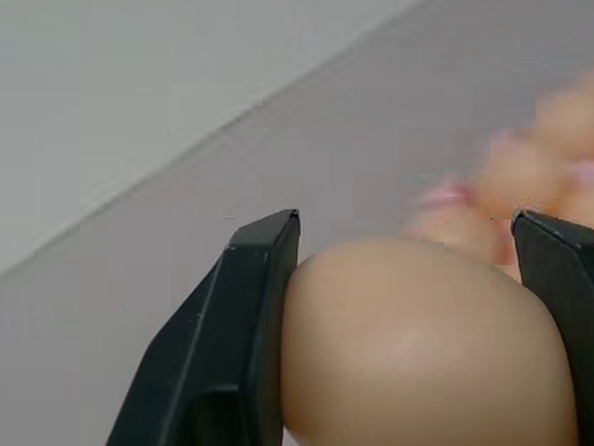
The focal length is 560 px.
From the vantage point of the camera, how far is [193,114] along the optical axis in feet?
1.134

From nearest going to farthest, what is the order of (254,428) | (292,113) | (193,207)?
1. (254,428)
2. (193,207)
3. (292,113)

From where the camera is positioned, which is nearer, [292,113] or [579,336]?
[579,336]

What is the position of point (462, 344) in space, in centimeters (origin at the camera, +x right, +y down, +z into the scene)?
(2.1, 1.6, 7.1)

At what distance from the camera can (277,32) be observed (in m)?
0.416

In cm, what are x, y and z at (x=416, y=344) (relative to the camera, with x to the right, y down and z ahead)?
(1.5, 1.6, 7.2)

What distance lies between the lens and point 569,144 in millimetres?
232

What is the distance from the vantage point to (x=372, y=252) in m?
0.086

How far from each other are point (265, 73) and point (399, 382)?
32.7cm

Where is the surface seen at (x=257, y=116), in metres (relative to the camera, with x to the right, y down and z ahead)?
(-0.023, -0.064, 0.336)

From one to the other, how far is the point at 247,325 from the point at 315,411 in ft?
0.058

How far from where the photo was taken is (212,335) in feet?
0.219

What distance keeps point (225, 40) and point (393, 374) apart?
38.2 cm

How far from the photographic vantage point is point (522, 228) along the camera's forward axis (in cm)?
9.7

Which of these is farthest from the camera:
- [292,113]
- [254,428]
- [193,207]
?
[292,113]

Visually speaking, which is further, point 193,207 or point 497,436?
point 193,207

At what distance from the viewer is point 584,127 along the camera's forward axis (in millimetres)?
230

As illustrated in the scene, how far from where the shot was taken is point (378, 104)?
13.02 inches

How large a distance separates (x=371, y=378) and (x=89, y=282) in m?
0.209

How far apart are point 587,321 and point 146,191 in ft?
0.839

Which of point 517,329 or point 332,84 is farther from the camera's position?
point 332,84

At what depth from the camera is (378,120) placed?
1.044 feet

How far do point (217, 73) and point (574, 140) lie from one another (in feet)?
0.778
